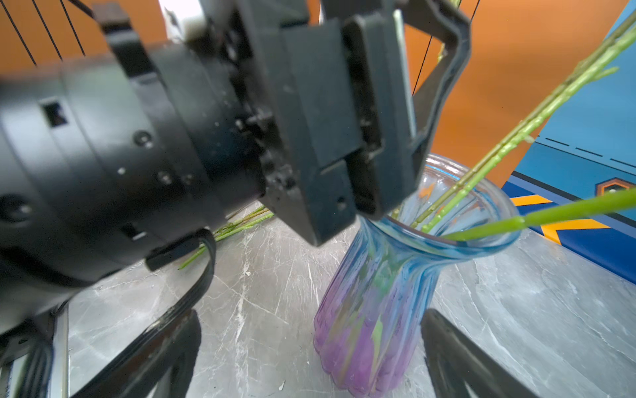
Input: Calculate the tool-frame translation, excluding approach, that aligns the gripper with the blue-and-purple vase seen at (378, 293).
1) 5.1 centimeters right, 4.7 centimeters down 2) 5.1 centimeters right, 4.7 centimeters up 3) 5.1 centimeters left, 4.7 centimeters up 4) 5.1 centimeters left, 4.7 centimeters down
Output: 1
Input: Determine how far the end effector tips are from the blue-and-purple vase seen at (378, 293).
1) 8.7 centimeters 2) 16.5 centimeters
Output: 1
